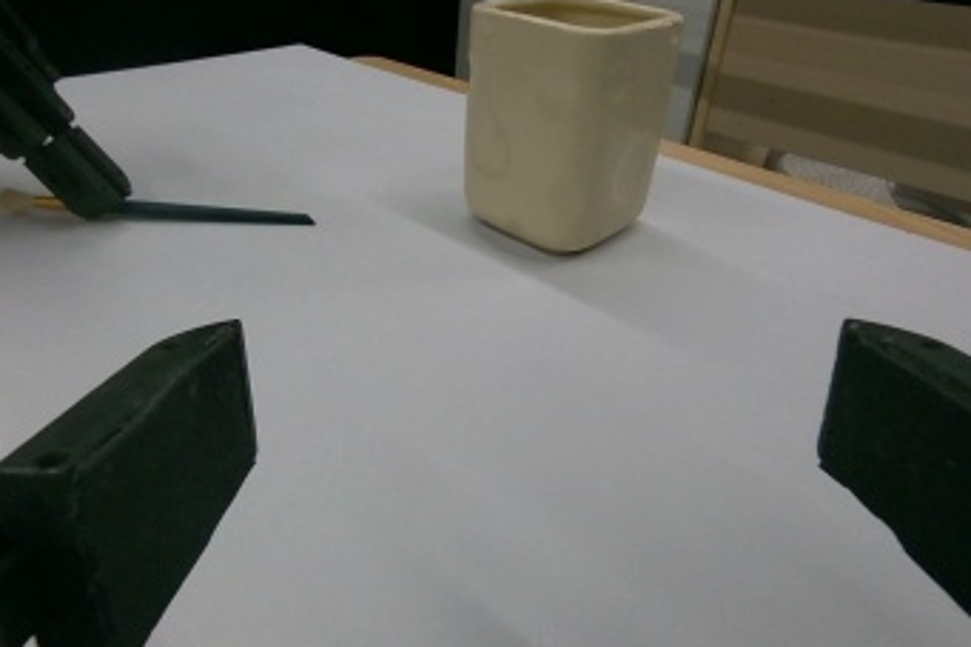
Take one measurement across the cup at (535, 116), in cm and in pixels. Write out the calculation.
Actual size ~ 9.4 cm
Opposite edges: (467, 105), (658, 138)
Size in the image = sqrt((658 - 467)**2 + (138 - 105)**2) = 194 px
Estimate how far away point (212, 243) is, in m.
0.306
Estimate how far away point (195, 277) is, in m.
0.279
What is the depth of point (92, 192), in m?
0.307
